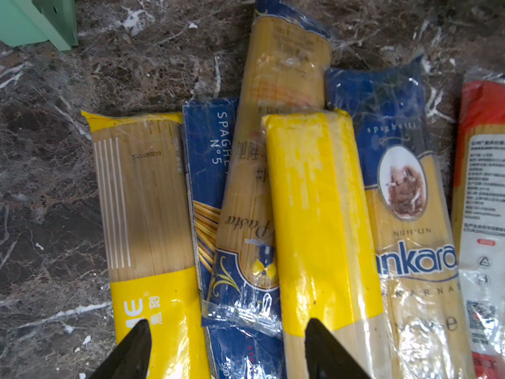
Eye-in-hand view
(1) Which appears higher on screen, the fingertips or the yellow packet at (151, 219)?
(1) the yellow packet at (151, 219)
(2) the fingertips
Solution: (1) the yellow packet at (151, 219)
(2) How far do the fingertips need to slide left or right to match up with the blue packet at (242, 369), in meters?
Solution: 0.015 m right
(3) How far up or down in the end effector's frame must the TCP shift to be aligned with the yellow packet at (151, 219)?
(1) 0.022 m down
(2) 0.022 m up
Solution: (1) 0.022 m down
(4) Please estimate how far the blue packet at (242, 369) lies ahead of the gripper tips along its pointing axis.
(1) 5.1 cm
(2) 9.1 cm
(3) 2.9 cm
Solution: (1) 5.1 cm
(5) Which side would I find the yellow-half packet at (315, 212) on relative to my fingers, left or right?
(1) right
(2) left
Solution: (1) right
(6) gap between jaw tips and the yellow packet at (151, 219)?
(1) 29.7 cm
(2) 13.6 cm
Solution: (2) 13.6 cm
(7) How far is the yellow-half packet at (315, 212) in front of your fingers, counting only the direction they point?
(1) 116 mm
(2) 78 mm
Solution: (2) 78 mm
